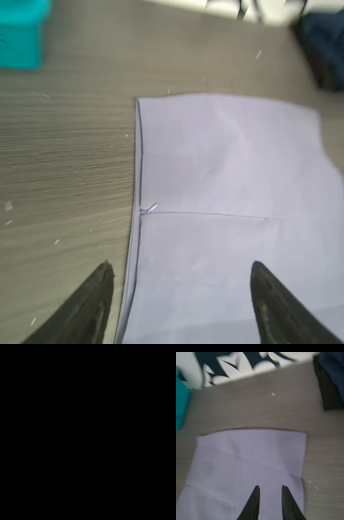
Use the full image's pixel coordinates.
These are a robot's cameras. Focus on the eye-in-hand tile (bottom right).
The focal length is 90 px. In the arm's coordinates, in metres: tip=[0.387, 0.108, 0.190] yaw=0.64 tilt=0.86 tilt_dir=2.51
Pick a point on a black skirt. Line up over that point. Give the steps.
Black skirt: pixel (330, 395)
Going straight down, the gripper lands at: (291, 479)
Error right in the image ≈ 0.121 m
Error up in the image ≈ 0.196 m
Image right, in the arm's axes = (cos(yaw), sin(yaw)) = (cos(0.64), sin(0.64)) = (0.802, 0.597)
Image up, in the arm's axes = (-sin(yaw), cos(yaw)) = (-0.597, 0.802)
Move = error right × image right + error up × image up = 0.121 × (0.802, 0.597) + 0.196 × (-0.597, 0.802) = (-0.020, 0.229) m
Target = tip + move = (0.387, 0.108) + (-0.020, 0.229) = (0.367, 0.337) m
Distance to move = √((-0.020)² + 0.229²) = 0.230 m
Lined up already (within 0.02 m)? 0.230 ≥ 0.02, so no
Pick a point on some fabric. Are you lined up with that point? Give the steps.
Fabric: pixel (247, 465)
Going straight down, the gripper lands at: (291, 479)
Error right in the image ≈ -0.134 m
Error up in the image ≈ 0.036 m
Image right, in the arm's axes = (cos(yaw), sin(yaw)) = (cos(0.64), sin(0.64)) = (0.802, 0.597)
Image up, in the arm's axes = (-sin(yaw), cos(yaw)) = (-0.597, 0.802)
Move = error right × image right + error up × image up = -0.134 × (0.802, 0.597) + 0.036 × (-0.597, 0.802) = (-0.129, -0.051) m
Target = tip + move = (0.387, 0.108) + (-0.129, -0.051) = (0.258, 0.057) m
Distance to move = √((-0.129)² + (-0.051)²) = 0.139 m
Lined up (within 0.02 m)? 0.139 ≥ 0.02, so no
